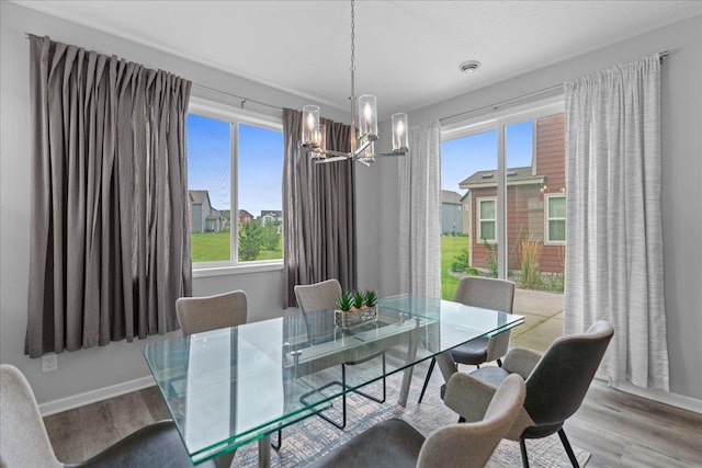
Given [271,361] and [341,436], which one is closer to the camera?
[271,361]

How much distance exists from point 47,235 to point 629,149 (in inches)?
161

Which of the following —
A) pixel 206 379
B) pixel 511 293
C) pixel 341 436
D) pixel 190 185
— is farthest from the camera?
pixel 190 185

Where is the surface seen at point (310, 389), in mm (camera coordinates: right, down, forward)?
(-147, 571, 1263)

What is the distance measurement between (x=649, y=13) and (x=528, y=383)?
8.69 ft

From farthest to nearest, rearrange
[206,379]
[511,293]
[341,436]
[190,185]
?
1. [190,185]
2. [511,293]
3. [341,436]
4. [206,379]

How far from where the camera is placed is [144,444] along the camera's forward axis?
4.16 ft

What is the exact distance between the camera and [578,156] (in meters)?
2.78

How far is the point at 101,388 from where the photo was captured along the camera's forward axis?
2.54 meters

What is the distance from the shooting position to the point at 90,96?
7.86 feet

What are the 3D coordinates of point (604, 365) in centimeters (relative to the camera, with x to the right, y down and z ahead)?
(195, 101, 265)

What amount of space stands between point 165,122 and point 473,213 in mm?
3037

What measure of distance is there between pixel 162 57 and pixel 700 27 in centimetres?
392

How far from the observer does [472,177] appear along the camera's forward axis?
12.3ft

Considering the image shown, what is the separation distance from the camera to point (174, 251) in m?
2.78

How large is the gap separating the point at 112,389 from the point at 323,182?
257cm

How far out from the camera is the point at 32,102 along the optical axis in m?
2.21

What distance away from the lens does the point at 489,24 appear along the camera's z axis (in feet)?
8.00

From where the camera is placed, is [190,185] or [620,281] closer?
[620,281]

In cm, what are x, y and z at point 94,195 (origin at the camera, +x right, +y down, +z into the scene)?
(-178, -27, 239)

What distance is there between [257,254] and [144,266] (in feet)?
3.62

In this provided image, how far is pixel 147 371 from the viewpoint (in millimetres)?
2752
